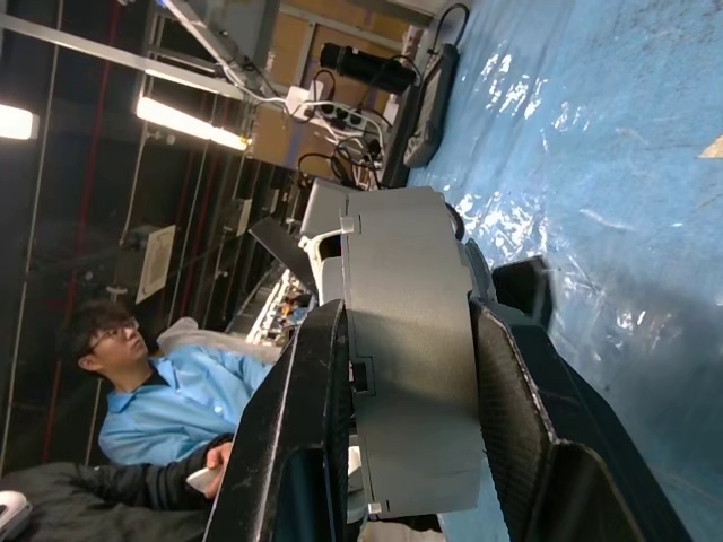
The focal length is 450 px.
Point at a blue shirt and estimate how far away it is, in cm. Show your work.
Position in the image: (156, 424)
Edge pixels: (161, 358), (204, 444)
Apparent size = √((204 - 161)² + (444 - 358)²) = 96 px
Real size ≈ 22.6 cm
Distance from the camera = focal length × real size / apparent size = 450 × 22.6 / 96 = 105.9 cm
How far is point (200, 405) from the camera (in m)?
1.04
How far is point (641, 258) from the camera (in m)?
0.19
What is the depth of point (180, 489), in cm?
98.1
